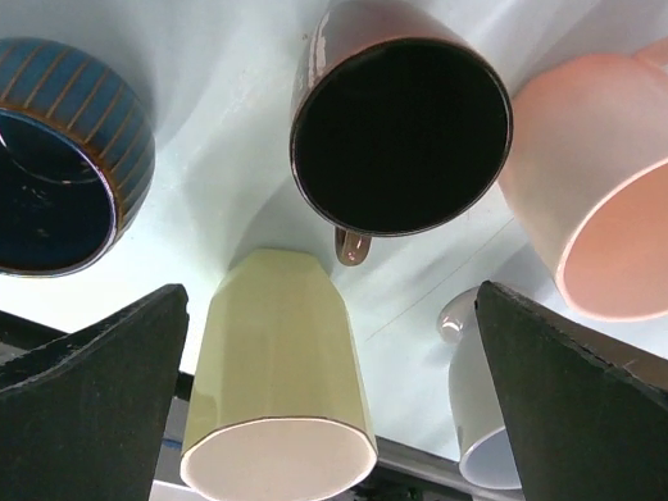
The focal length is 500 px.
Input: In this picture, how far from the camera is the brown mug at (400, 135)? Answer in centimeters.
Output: 20.4 centimetres.
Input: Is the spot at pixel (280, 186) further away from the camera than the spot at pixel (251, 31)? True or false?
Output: True.
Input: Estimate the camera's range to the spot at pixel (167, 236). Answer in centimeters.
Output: 27.1 centimetres.
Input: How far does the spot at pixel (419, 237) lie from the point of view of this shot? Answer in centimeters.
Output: 28.8 centimetres.
